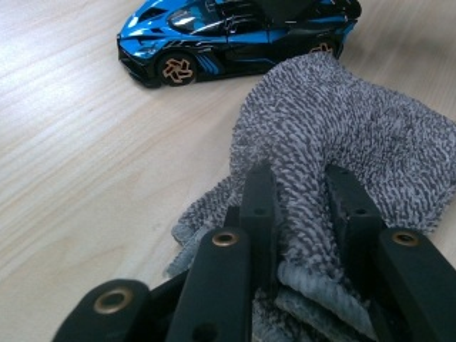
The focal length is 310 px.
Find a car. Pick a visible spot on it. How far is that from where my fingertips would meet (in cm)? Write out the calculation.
Where the fingertips would meet: at (294, 191), depth ≈ 11.4 cm
Car: at (230, 33), depth ≈ 18.1 cm
Forward = object depth - fingertip depth = 18.1 - 11.4 = 6.7 cm
Right of the fingertips ≈ -3.2 cm
Down from the fingertips ≈ -8.8 cm
Distance = √(forward² + right² + down²) = √(6.7² + (-3.2)² + (-8.8)²) = 11.5 cm
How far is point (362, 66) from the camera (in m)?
0.218
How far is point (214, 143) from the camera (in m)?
0.165
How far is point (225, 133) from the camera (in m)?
0.170
